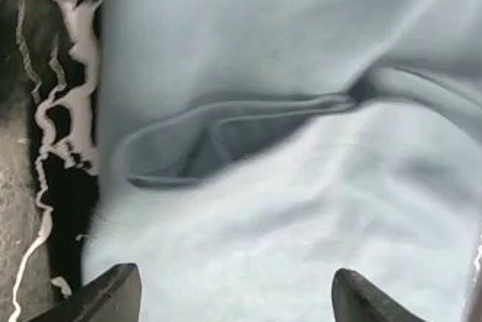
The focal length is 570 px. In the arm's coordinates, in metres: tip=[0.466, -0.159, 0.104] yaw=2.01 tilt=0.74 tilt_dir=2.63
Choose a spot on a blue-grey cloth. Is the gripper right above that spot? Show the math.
Blue-grey cloth: pixel (304, 123)
Where the gripper would land: (106, 177)
Error right in the image ~ 0.086 m
Error up in the image ~ 0.008 m
Image right, in the arm's axes = (cos(yaw), sin(yaw)) = (cos(2.01), sin(2.01)) = (-0.425, 0.905)
Image up, in the arm's axes = (-sin(yaw), cos(yaw)) = (-0.905, -0.425)
Move = error right * image right + error up * image up = 0.086 * (-0.425, 0.905) + 0.008 * (-0.905, -0.425) = (-0.044, 0.074) m
Goal = tip + move = (0.466, -0.159) + (-0.044, 0.074) = (0.422, -0.085) m
Length of the move = sqrt((-0.044)**2 + 0.074**2) = 0.086 m
Lined up (within 0.02 m)? 0.086 >= 0.02, so no
